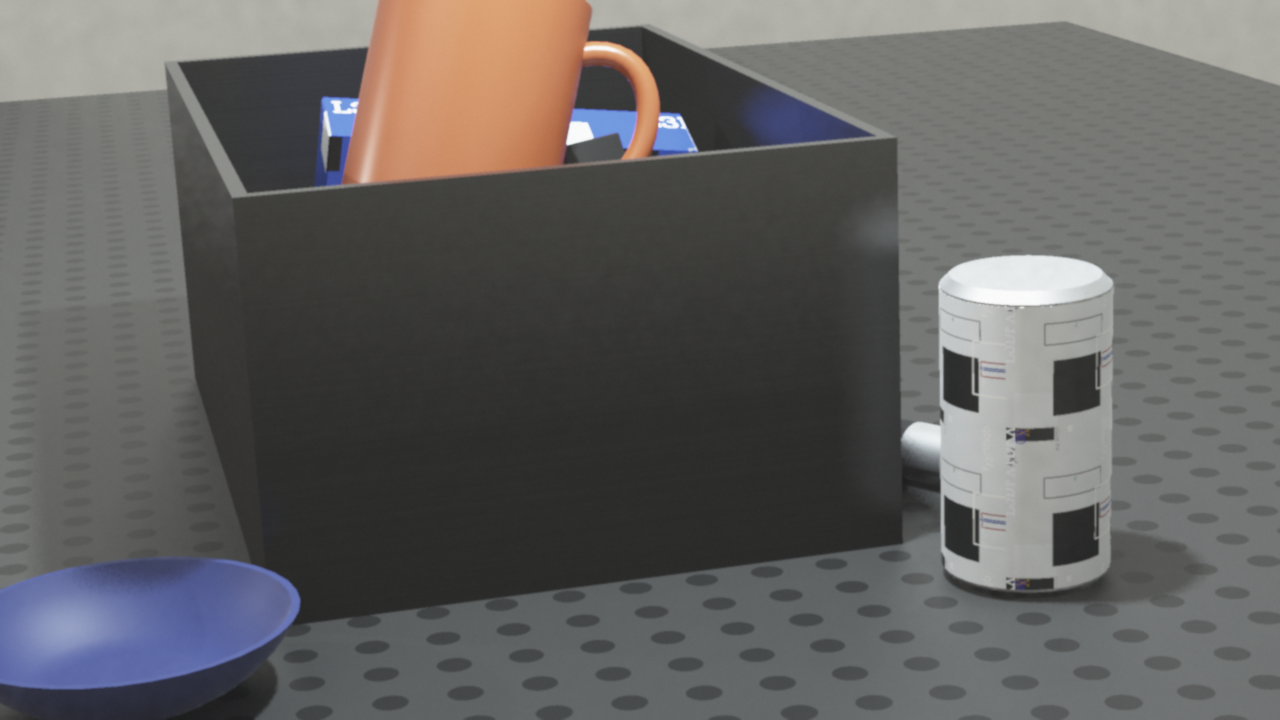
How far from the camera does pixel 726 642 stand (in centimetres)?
88.7

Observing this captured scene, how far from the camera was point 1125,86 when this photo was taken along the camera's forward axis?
2.051 meters

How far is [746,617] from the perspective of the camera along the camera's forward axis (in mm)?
910

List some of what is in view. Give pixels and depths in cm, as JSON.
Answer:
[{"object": "bowl", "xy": [138, 636], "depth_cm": 90.0}]

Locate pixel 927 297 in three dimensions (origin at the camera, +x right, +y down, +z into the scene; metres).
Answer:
(0.166, -0.036, 1.374)

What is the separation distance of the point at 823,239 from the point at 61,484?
1.295 feet

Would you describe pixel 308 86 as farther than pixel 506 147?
Yes

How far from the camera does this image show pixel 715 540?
0.959 meters

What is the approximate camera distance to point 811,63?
7.394ft

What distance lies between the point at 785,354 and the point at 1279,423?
29.8 cm

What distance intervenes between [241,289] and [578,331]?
0.429ft

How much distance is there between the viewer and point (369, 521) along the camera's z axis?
0.920 metres

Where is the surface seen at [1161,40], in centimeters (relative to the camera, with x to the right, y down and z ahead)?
(103.8, -63.6, 473.0)

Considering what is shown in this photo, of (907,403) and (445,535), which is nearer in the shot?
(445,535)

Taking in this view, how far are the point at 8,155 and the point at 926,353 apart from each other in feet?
3.227

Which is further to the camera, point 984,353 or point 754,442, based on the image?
point 754,442

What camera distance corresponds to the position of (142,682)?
799mm

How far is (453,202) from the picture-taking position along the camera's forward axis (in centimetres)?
89.6
